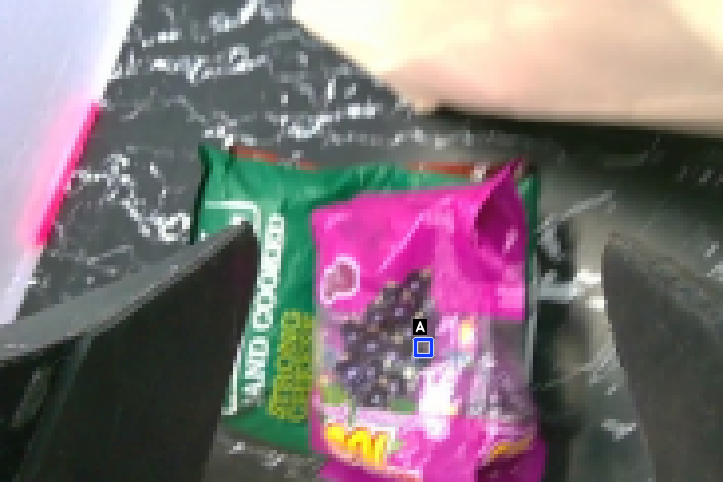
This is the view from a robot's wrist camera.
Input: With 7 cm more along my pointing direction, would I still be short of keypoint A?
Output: Nope
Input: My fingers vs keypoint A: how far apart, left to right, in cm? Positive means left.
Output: 0.3
